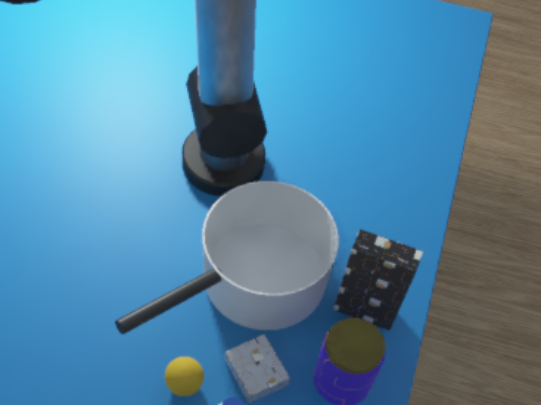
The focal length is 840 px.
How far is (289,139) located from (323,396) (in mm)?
487

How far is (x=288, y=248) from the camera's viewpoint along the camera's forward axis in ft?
4.450

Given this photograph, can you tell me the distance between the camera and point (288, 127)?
4.947ft

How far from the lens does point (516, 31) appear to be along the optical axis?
282.0 cm

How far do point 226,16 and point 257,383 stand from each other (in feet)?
1.665

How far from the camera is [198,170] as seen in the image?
139.5 centimetres

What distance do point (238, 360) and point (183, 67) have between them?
2.009ft

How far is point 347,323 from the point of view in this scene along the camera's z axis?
45.23 inches

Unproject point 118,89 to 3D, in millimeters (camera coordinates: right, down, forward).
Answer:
(-275, -204, 1531)

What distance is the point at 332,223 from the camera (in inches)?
49.57

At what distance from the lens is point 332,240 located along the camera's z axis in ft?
4.166

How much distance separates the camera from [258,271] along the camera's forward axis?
1.327 meters

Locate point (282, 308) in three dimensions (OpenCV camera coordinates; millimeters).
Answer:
(17, 155, 1216)
